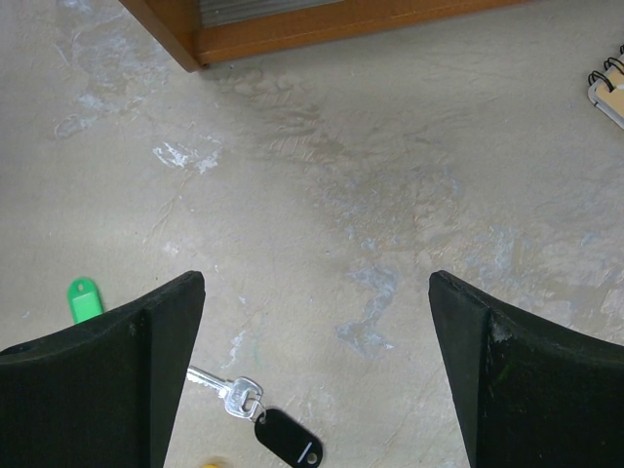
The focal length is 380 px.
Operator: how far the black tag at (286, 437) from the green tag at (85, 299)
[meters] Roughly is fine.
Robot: roughly 0.16 m
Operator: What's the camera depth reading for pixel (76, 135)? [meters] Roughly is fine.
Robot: roughly 0.26 m
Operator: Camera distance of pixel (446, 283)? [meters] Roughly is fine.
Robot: roughly 0.13 m
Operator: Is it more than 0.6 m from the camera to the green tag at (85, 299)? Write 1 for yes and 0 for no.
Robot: 0
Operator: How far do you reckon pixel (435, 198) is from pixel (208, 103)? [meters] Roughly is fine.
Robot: roughly 0.16 m
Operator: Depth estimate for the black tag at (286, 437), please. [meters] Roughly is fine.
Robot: roughly 0.24 m
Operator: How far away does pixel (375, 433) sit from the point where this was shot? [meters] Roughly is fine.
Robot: roughly 0.24 m
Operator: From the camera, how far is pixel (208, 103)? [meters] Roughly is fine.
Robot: roughly 0.26 m
